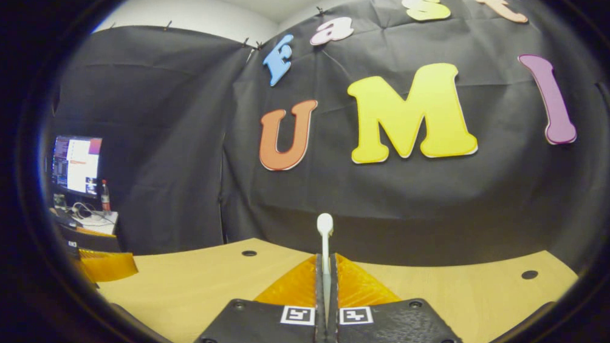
1. Which has the lower depth value, pixel <443, 87> or pixel <248, 54>?
pixel <443, 87>
2. Seen from the camera, which is farther off, pixel <273, 135> or pixel <403, 125>?
pixel <273, 135>
3. Is pixel <418, 88> in excess of 40 in from the lens? Reply YES or NO.
NO
4. Quick one: depth of pixel <224, 103>?
42.1 in
5. Checking: how far is pixel <316, 242> from my camera right now?
24.2 in
6. I want to know how far pixel <316, 242> is from pixel <224, 103>.
40.2 in
